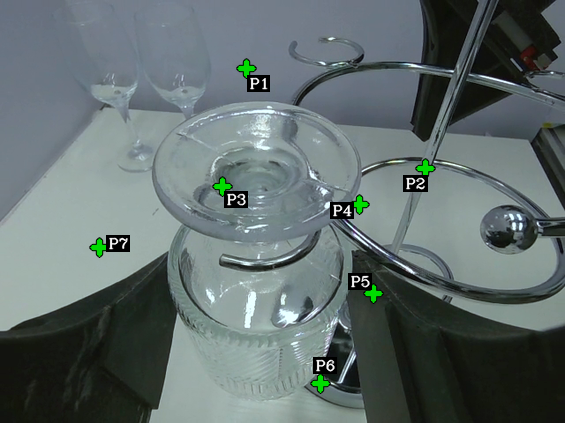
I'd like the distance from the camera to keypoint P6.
The depth is 11 in.

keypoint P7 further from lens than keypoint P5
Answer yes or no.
Yes

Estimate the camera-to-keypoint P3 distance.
4 in, roughly.

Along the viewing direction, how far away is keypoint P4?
I'd estimate 18 in.

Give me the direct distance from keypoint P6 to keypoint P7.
It comes to 11 in.

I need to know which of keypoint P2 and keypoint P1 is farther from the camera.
Keypoint P1, it's more distant.

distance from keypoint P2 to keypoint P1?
Somewhere around 18 in.

